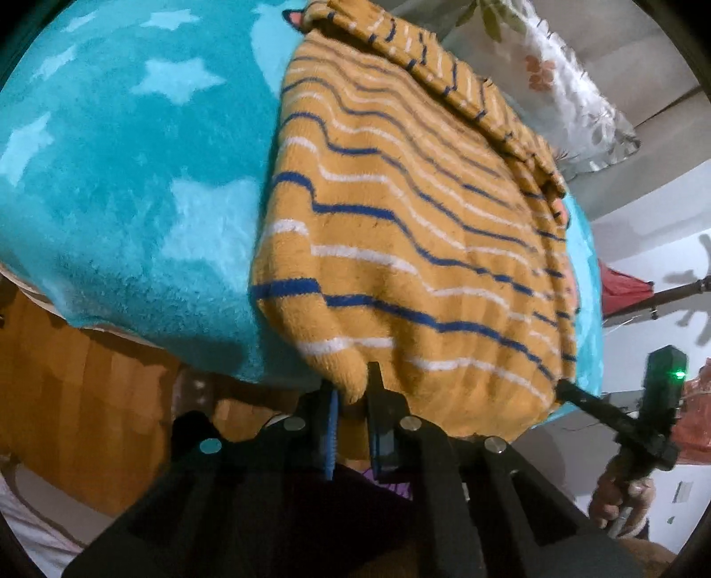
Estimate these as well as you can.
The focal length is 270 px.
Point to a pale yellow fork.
I don't see a pale yellow fork.
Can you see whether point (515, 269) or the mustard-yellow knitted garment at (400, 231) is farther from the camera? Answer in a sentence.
I'd go with point (515, 269).
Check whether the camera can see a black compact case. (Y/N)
N.
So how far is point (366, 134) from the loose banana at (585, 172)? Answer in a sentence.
I can't see the loose banana here.
